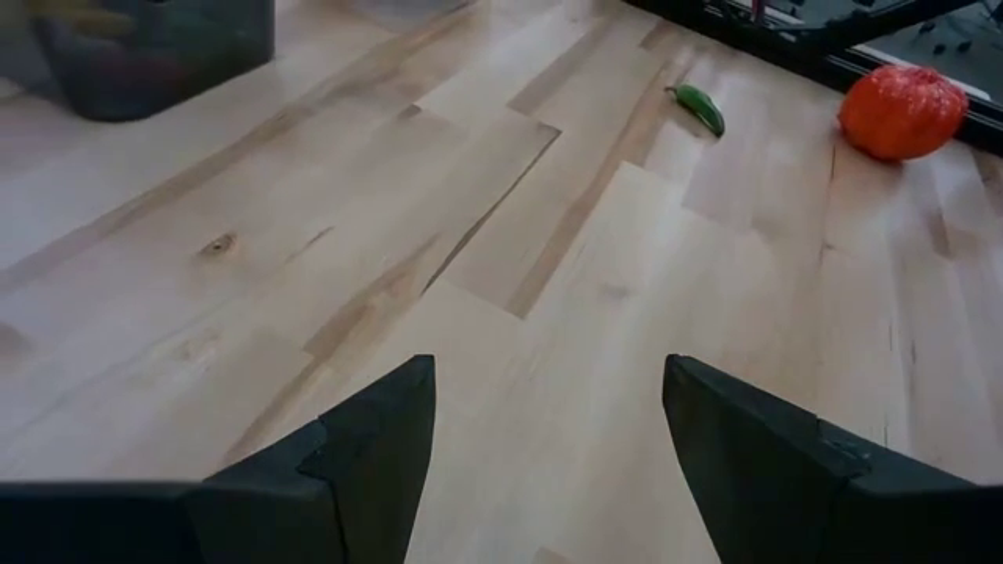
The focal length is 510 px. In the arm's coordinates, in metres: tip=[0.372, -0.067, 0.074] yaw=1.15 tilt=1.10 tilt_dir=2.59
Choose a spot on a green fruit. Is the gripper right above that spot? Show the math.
Green fruit: at (695, 101)
Spot straight below the gripper: (474, 504)
Offset right in the picture ~ 0.151 m
Offset up in the picture ~ 0.303 m
Picture right, in the arm's axes = (cos(yaw), sin(yaw)) = (cos(1.15), sin(1.15)) = (0.408, 0.913)
Picture up, in the arm's axes = (-sin(yaw), cos(yaw)) = (-0.913, 0.408)
Move = offset right * picture right + offset up * picture up = 0.151 * (0.408, 0.913) + 0.303 * (-0.913, 0.408) = (-0.215, 0.261) m
Target = tip + move = (0.372, -0.067) + (-0.215, 0.261) = (0.157, 0.194) m
Length of the move = sqrt((-0.215)**2 + 0.261**2) = 0.338 m
Lined up (within 0.02 m)? 0.338 >= 0.02, so no
